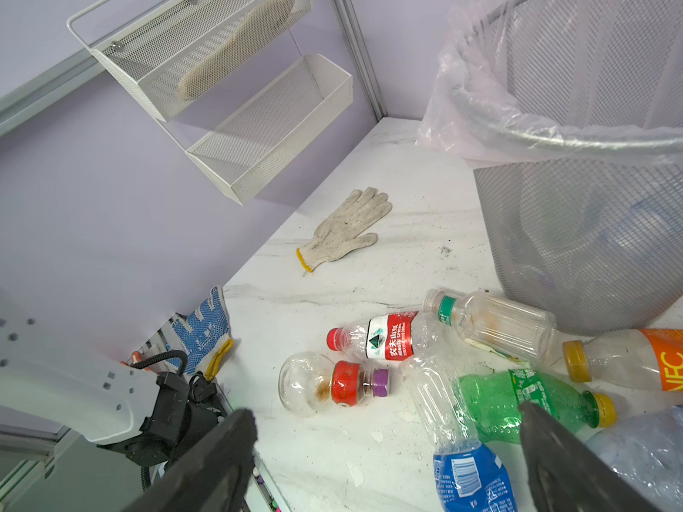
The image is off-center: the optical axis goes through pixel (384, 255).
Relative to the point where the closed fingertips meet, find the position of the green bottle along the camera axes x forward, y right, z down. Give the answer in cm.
22.3, 12.1, 9.4
